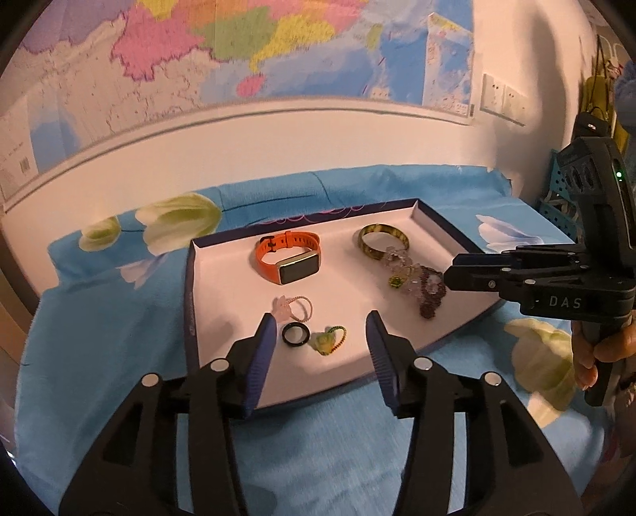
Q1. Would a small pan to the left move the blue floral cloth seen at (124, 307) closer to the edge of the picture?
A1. no

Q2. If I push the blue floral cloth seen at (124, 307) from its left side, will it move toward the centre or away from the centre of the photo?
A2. toward the centre

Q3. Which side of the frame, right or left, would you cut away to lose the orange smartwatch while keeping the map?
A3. left

